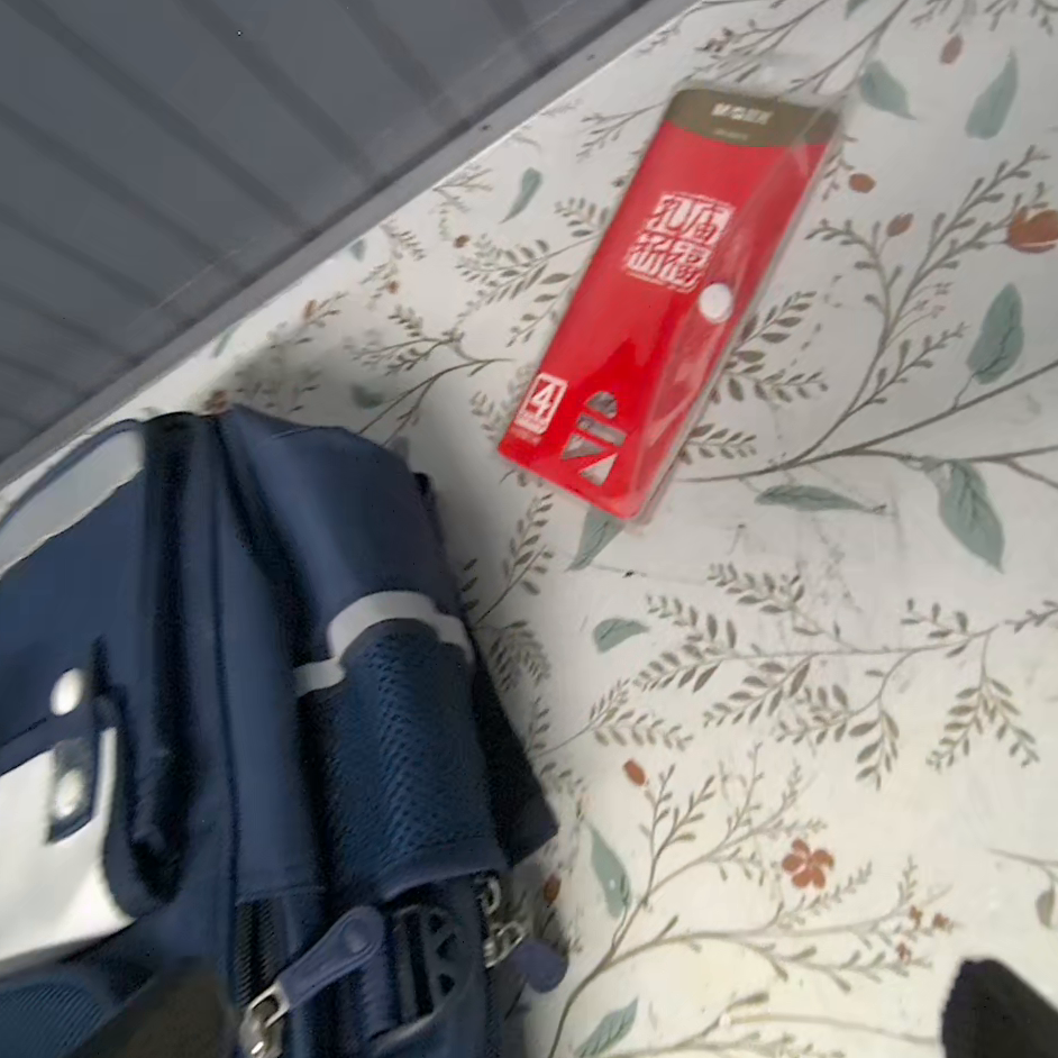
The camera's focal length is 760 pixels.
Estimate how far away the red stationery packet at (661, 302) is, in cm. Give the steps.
Actual size ≈ 16.5 cm
Endpoints: (567, 490), (765, 95)
Size in the image = √((765 - 567)² + (490 - 95)²) = 442 px
Depth = focal length · actual size / size in the image = 760 · 16.5 / 442 = 28.4 cm
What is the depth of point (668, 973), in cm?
24.6
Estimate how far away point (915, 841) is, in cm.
22.1
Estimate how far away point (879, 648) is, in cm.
23.8
